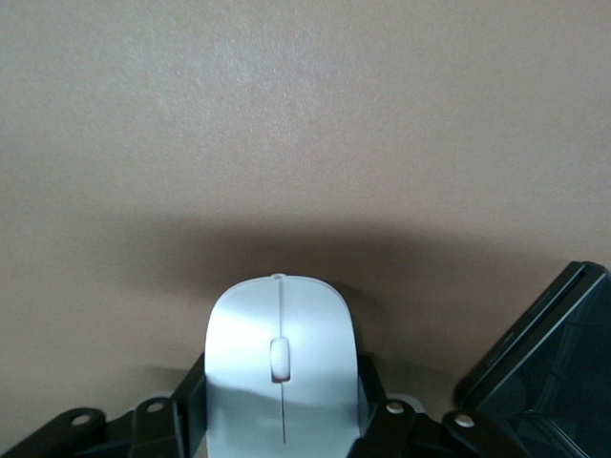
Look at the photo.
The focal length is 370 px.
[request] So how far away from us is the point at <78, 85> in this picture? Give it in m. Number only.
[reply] 0.133
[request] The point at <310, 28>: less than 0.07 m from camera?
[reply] no
